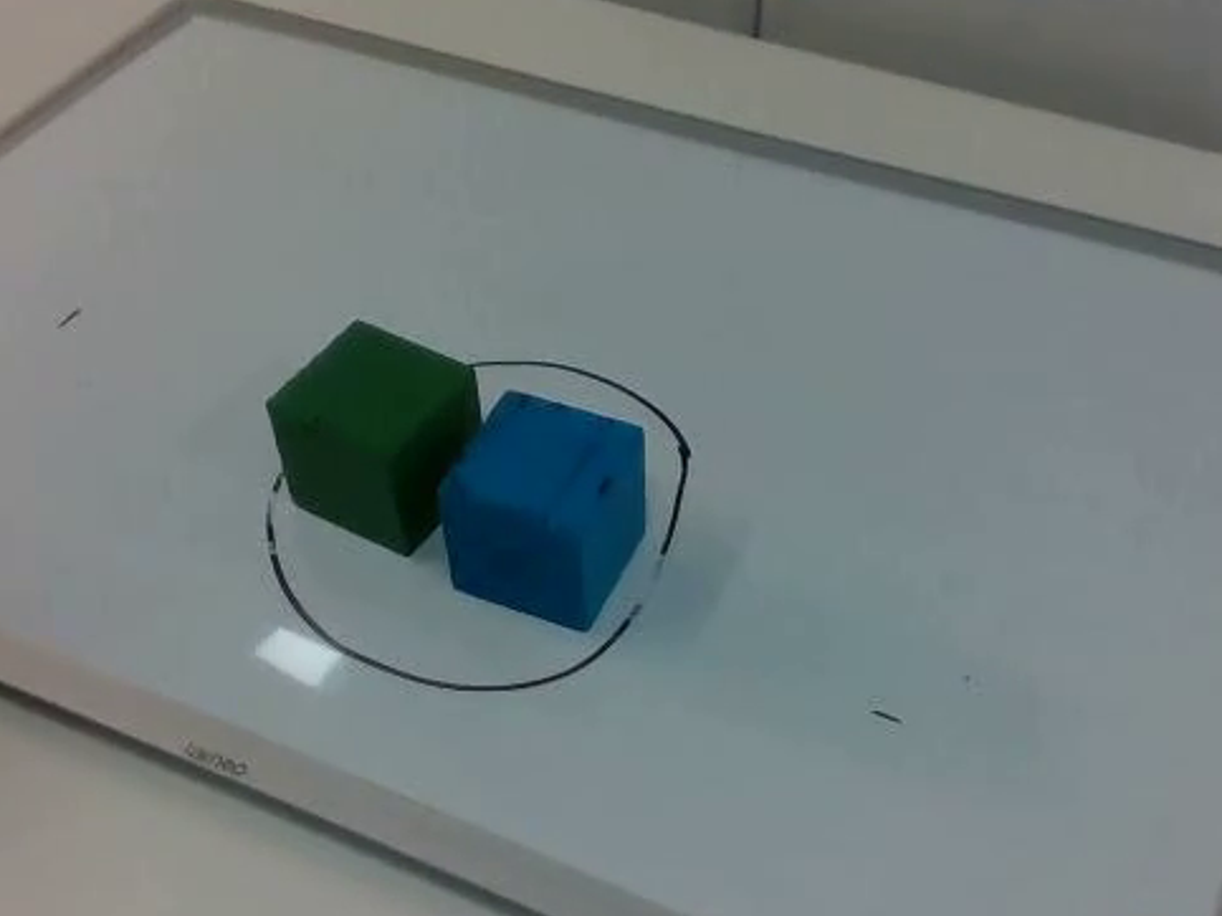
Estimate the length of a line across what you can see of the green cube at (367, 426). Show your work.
Real size ≈ 6.6 cm
Endpoints: (327, 520), (405, 339)
Size in the image = √((405 − 327)² + (520 − 339)²) = 197 px
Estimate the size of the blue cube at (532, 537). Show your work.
Real size ≈ 6.8 cm
Endpoints: (509, 609), (576, 407)
Size in the image = √((576 − 509)² + (609 − 407)²) = 213 px
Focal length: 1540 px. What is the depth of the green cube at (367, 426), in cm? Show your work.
Depth = focal length × real size / size in the image = 1540 × 6.6 / 197 = 51.6 cm
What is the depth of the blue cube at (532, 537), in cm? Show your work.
Depth = focal length × real size / size in the image = 1540 × 6.8 / 213 = 49.2 cm
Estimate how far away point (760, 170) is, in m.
0.668
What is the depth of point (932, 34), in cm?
75.7
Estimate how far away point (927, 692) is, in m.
0.480
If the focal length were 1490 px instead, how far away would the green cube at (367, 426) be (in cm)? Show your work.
Depth = focal length × real size / size in the image = 1490 × 6.6 / 197 = 49.9 cm
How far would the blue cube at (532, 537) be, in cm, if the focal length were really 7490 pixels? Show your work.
Depth = focal length × real size / size in the image = 7490 × 6.8 / 213 = 239.1 cm
